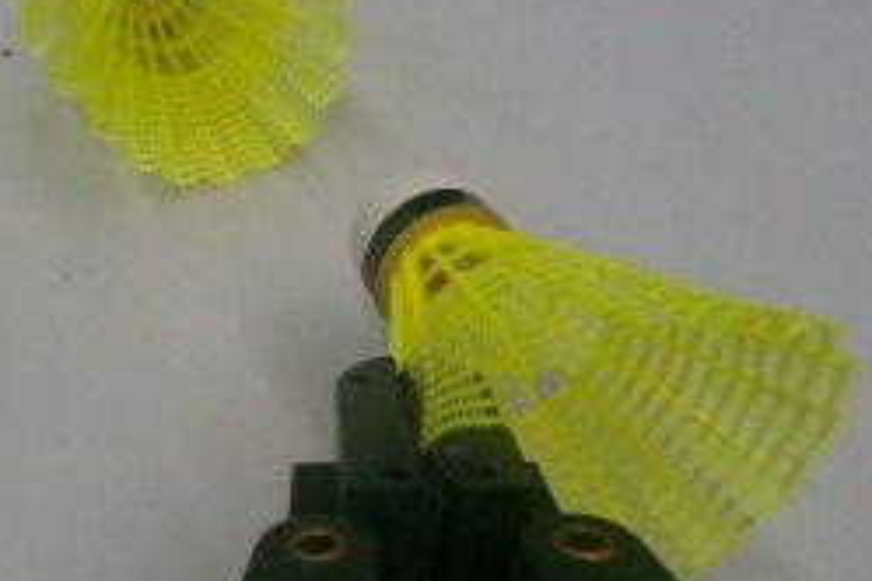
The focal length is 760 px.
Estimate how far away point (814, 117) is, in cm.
21.9
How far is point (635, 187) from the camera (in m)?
0.198
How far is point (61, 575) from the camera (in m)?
0.134
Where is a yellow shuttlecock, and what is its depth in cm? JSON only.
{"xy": [190, 40], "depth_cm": 20.5}
